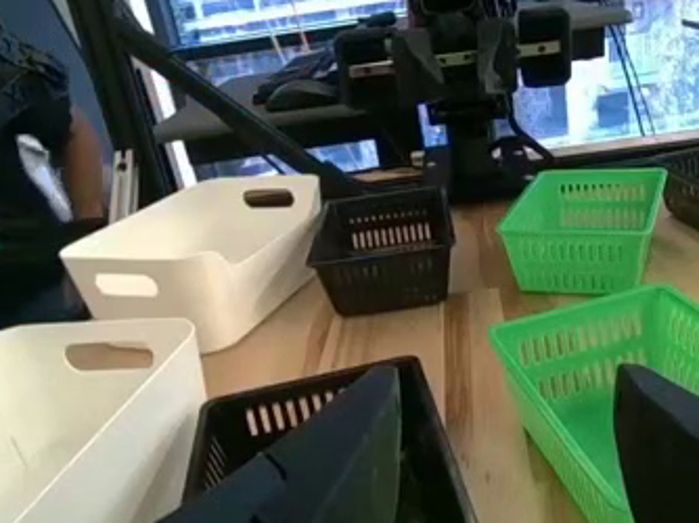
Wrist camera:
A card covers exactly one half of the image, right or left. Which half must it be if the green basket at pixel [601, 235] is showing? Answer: left
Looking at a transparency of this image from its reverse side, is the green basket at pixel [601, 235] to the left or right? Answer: left
